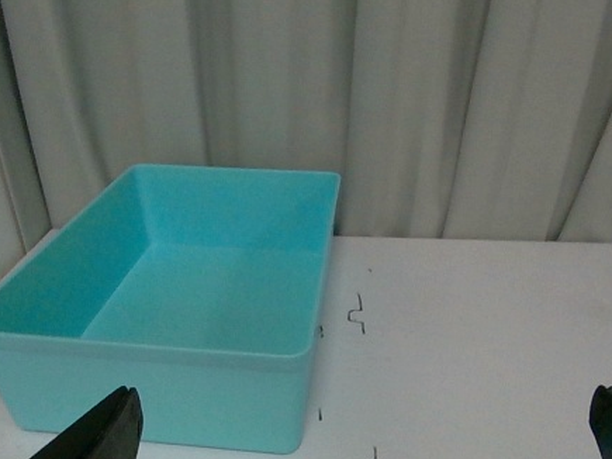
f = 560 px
How far is the spot at (595, 179) from me, looking through this camera? Answer: approx. 62.5 centimeters
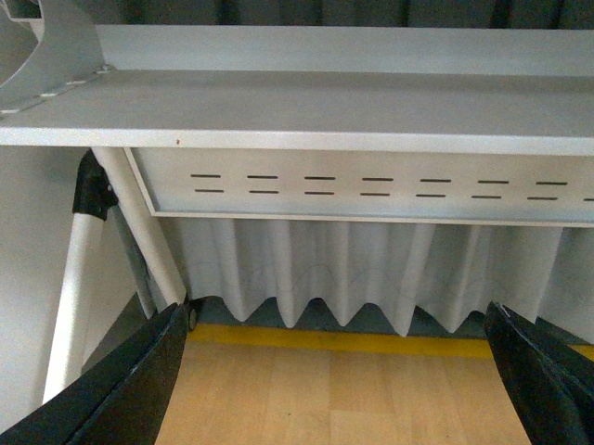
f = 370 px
How far is the spot at (375, 206) from me, looking through this camera? Answer: approx. 59.9 centimeters
